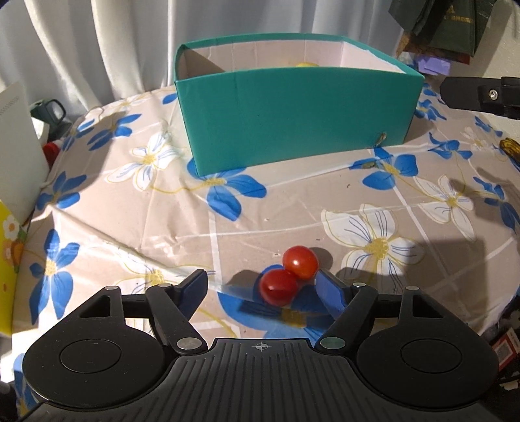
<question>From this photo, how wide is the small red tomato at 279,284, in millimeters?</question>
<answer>My estimate is 26 millimeters.</answer>
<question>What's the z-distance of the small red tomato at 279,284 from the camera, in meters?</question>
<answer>Around 0.16 meters.</answer>
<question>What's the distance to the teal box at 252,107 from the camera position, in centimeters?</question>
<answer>It's roughly 21 centimeters from the lens.</answer>
